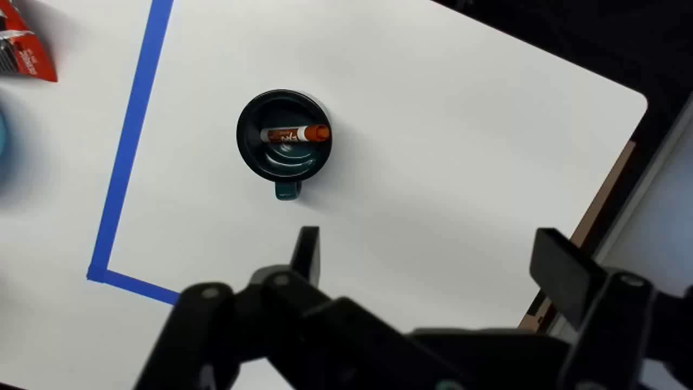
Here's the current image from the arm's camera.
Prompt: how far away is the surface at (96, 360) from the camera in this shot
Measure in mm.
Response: 629

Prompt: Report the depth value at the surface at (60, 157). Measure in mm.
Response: 535

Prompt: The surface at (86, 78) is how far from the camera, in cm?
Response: 50.4

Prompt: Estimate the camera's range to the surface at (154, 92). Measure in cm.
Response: 50.9

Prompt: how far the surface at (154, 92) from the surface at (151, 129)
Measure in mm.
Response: 47

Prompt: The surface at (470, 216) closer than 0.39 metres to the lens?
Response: No

